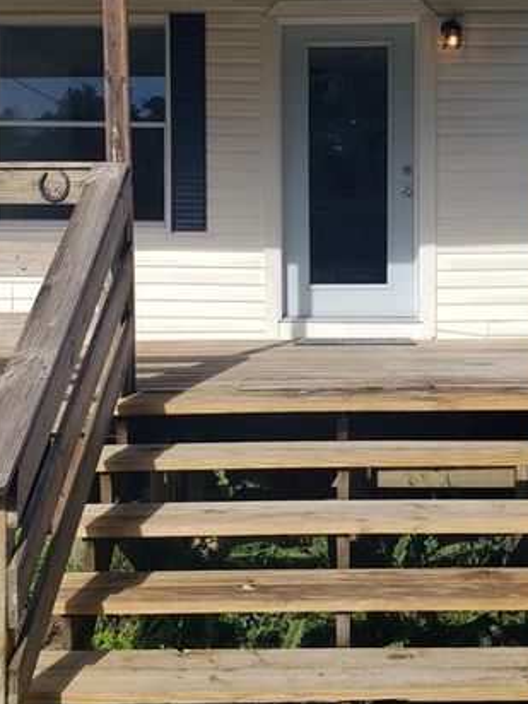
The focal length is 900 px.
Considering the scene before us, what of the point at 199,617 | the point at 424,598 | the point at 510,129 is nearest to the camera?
the point at 424,598

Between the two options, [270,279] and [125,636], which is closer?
[125,636]

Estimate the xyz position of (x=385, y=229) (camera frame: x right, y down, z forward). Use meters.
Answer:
(0.85, -0.85, 6.19)

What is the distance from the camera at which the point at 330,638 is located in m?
3.41

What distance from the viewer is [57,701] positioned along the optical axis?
8.78ft

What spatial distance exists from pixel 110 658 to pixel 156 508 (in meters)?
0.59

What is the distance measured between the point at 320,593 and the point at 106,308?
1331mm

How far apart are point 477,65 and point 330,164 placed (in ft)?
4.02

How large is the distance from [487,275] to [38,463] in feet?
13.9

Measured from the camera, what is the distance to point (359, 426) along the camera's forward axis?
4.48 m

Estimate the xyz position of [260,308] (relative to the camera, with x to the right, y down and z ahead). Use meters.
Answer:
(-0.02, -0.30, 6.22)

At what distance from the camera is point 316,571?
10.2 ft

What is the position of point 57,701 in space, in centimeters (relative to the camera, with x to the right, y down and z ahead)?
(-59, 100, 268)

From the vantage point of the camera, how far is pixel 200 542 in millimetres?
4131

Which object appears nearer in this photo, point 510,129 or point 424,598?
point 424,598

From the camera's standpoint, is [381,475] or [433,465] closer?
[433,465]

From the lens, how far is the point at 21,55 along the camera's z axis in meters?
6.32

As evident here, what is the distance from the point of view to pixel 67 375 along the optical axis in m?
2.82

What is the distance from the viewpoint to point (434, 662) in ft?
9.17

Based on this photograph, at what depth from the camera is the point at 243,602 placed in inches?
115

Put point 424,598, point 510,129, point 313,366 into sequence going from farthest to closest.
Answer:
point 510,129 > point 313,366 > point 424,598

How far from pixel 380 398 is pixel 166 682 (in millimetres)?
1426

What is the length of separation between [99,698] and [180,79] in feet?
14.8
